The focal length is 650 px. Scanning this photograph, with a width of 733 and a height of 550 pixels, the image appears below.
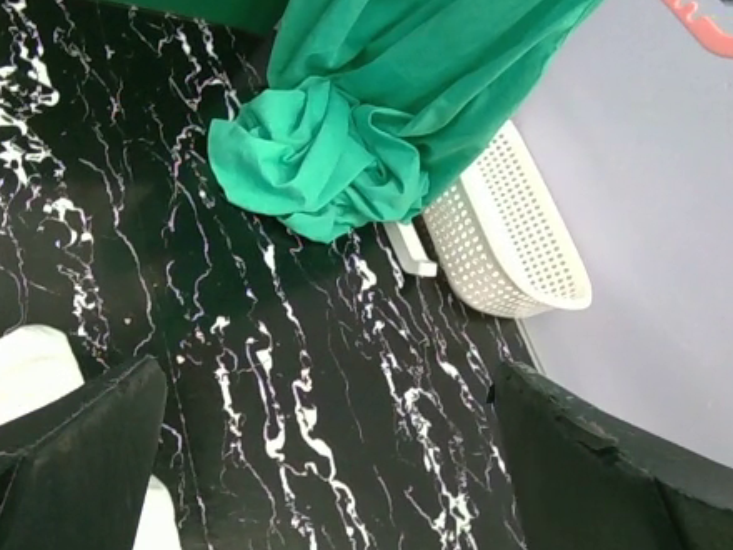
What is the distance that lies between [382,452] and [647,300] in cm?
46.4

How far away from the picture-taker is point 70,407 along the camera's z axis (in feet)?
0.355

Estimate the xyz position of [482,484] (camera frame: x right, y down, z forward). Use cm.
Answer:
(11.6, 21.1, 65.4)

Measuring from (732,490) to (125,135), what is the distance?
1.871ft

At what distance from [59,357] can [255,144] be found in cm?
28.8

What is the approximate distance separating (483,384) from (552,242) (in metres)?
0.279

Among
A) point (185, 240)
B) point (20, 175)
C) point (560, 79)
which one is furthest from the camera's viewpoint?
point (560, 79)

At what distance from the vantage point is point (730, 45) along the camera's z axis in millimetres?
519

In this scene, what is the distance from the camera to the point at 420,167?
736 millimetres

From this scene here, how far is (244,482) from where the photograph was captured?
0.474 metres

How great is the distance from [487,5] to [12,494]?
0.602m

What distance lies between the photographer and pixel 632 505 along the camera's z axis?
8.1cm

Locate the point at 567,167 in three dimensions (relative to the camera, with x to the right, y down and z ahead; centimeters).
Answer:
(28.6, -15.3, 94.2)

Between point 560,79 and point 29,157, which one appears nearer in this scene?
point 29,157

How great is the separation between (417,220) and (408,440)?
301mm

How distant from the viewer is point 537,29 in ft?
1.924

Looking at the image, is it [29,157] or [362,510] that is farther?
[362,510]

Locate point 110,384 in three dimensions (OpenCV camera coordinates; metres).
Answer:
(-0.049, 0.021, 0.122)

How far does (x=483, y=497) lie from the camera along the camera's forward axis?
645mm

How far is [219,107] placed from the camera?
2.205 ft

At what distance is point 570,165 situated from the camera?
0.939 metres

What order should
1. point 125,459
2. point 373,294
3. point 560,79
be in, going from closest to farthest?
point 125,459
point 373,294
point 560,79

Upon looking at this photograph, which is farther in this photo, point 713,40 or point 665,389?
point 665,389
